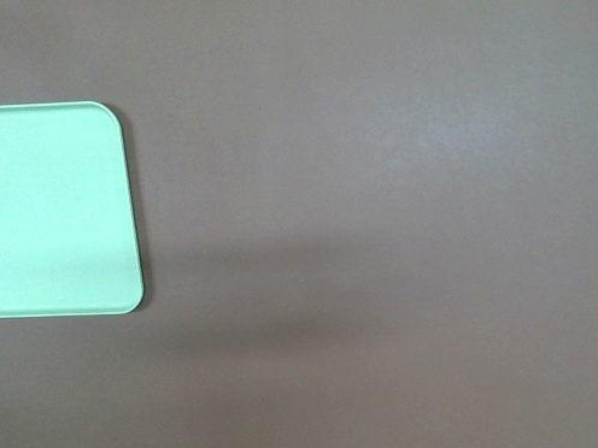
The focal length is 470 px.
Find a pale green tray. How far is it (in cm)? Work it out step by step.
Position in the image: (47, 217)
Opposite edges: (45, 103), (52, 315)
Size in the image = sqrt((52 - 45)^2 + (315 - 103)^2) = 212 px
Actual size: about 27.2 cm
Depth = focal length * actual size / size in the image = 470 * 27.2 / 212 = 60.3 cm
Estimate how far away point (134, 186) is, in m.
0.59
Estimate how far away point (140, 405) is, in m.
0.66
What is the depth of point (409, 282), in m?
0.60
